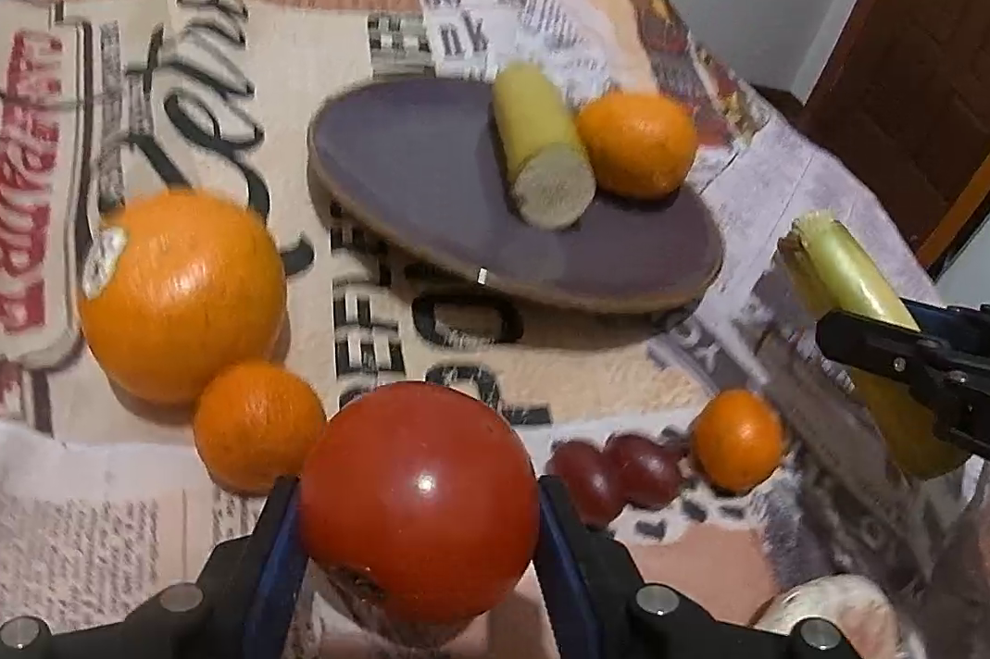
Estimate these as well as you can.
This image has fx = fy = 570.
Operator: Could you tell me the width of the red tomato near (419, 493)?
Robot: approximately 44 mm
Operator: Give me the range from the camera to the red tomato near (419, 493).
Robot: approximately 89 mm
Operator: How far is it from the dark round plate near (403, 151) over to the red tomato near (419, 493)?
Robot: approximately 193 mm
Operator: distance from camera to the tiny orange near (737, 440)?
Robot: approximately 160 mm
